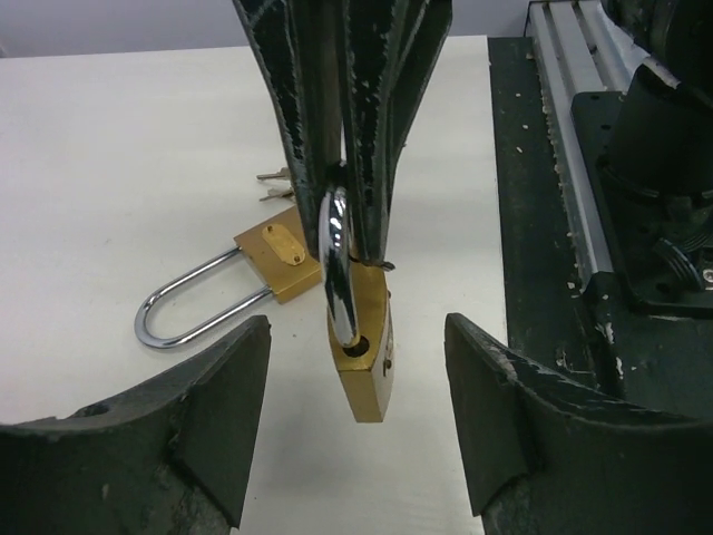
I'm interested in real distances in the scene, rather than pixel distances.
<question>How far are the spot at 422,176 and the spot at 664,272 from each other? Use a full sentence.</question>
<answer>Taking depth into account, the spot at 422,176 and the spot at 664,272 are 0.152 m apart.</answer>
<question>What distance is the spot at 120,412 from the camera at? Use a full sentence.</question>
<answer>From the viewpoint of this photo, the spot at 120,412 is 0.071 m away.</answer>
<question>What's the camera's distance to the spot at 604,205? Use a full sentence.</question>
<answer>The photo places the spot at 604,205 at a depth of 0.247 m.</answer>
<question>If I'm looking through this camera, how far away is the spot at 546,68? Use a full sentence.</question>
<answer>The camera's distance to the spot at 546,68 comes out to 0.378 m.</answer>
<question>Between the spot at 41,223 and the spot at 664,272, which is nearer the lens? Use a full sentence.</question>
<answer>Checking the spot at 664,272 against the spot at 41,223, the one with less depth is the spot at 664,272.</answer>
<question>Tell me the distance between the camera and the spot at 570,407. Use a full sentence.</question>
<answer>The camera sees the spot at 570,407 at a depth of 0.072 m.</answer>
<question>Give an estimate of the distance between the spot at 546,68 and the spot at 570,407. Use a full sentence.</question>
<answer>The distance from the spot at 546,68 to the spot at 570,407 is 0.385 m.</answer>
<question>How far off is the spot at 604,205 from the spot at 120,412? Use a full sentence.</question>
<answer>The 3D distance between the spot at 120,412 and the spot at 604,205 comes to 0.257 m.</answer>
